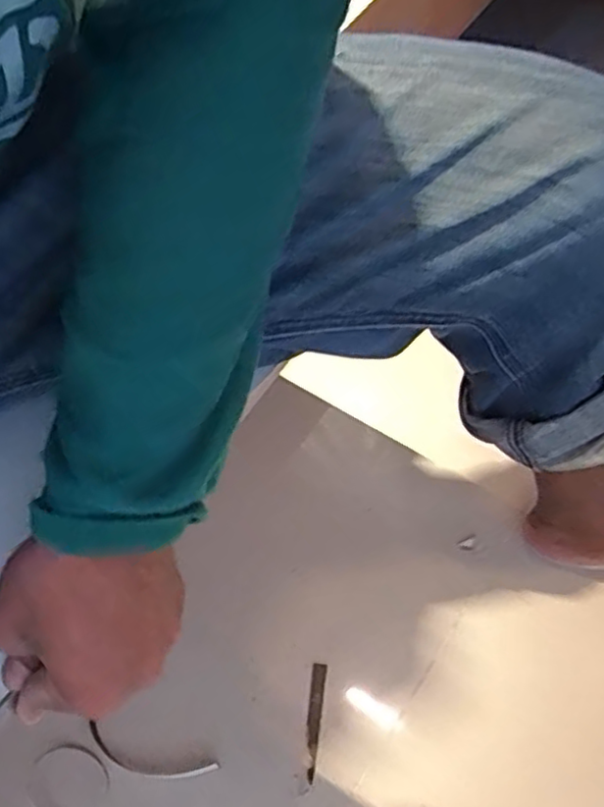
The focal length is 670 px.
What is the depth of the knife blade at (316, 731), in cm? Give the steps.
Opposite edges: (321, 663), (307, 785)
Physical size ≈ 12.2 cm
Apparent size = √((321 − 307)² + (785 − 663)²) = 123 px
Distance = focal length × physical size / apparent size = 670 × 12.2 / 123 = 66.5 cm
